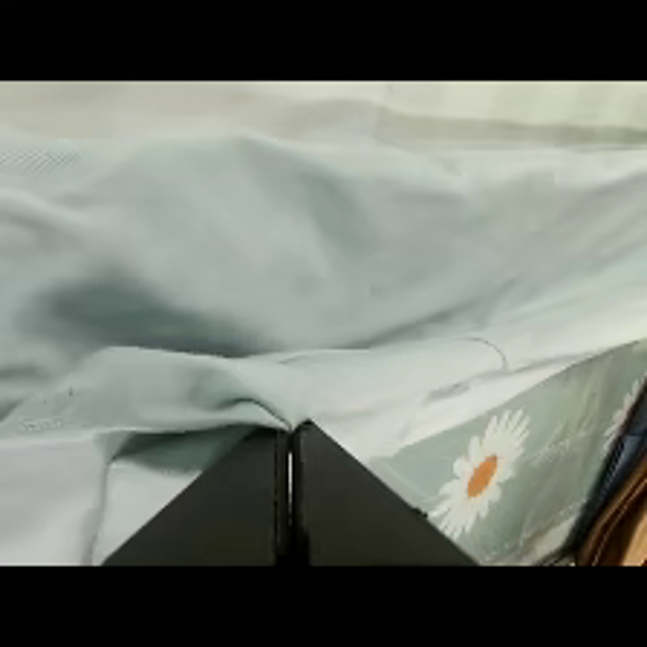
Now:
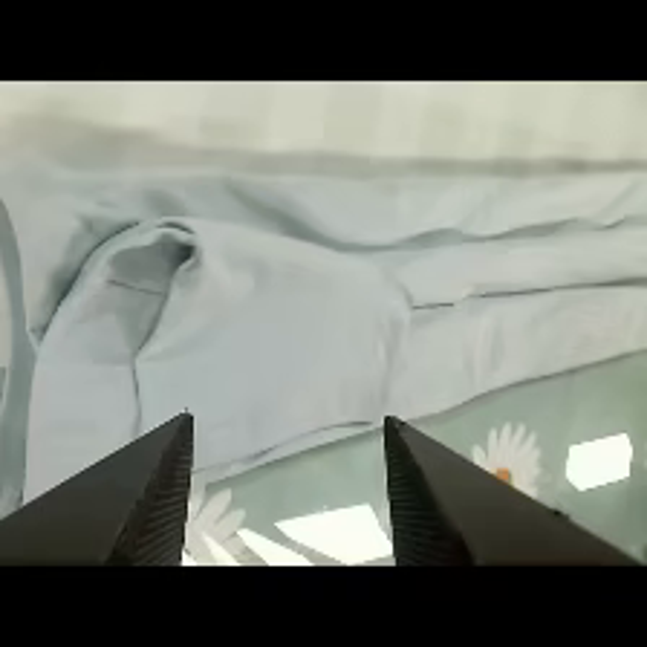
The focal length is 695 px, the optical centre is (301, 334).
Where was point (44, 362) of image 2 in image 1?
out of view
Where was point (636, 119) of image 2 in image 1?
out of view
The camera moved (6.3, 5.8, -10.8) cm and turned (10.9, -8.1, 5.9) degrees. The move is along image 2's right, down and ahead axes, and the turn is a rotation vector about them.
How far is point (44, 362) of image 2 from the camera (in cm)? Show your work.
In image 1: out of view, so can't triangulate
Depth ≈ 34.0 cm
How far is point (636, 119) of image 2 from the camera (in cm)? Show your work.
In image 1: out of view, so can't triangulate
Depth ≈ 57.5 cm
